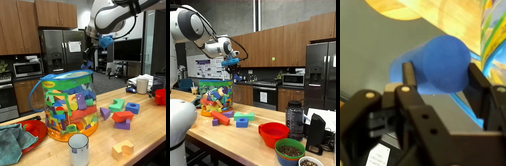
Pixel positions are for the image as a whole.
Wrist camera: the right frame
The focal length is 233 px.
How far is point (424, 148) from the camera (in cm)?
7.7
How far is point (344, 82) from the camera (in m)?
2.46
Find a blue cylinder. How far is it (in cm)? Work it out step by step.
Position in the image: (445, 63)
Opposite edges: (428, 94), (431, 39)
Size in the image = √((431 − 428)² + (94 − 39)²) = 55 px
Actual size ≈ 3.8 cm
Depth = focal length × actual size ÷ size in the image = 233 × 3.8 ÷ 55 = 16.1 cm
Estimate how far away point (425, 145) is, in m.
0.08
